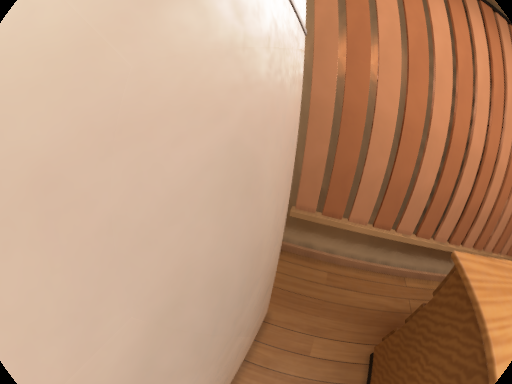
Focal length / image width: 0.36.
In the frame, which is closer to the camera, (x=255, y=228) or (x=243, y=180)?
(x=243, y=180)

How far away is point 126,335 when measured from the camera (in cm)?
8.1

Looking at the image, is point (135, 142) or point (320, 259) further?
point (320, 259)

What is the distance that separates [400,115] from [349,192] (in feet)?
2.009

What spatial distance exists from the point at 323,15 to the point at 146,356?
1.409m

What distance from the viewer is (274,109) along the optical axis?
276 millimetres

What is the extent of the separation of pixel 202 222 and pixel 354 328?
4.132ft

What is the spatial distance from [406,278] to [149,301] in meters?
1.858

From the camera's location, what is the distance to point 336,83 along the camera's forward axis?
0.852 m

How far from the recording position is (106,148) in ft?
0.214

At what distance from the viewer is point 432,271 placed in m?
1.044

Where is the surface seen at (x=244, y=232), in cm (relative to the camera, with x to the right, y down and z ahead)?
(-1.7, 6.0, 27.1)

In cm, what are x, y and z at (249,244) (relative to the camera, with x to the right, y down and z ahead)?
(-1.1, 9.0, 30.8)

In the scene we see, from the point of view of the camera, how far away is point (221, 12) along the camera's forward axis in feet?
0.326

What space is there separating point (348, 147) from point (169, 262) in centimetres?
109.0

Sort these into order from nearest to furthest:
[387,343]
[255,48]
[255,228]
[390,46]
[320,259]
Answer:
[255,48], [255,228], [387,343], [390,46], [320,259]

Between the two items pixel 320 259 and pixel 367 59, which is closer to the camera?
pixel 367 59

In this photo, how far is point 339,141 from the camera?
0.980 m

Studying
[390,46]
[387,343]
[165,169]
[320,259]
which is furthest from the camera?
[320,259]

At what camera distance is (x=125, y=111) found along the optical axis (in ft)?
0.227

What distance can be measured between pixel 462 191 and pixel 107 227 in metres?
1.616

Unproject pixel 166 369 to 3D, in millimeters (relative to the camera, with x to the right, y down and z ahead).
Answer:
(-103, 203, 123)

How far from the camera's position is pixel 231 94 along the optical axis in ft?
0.506
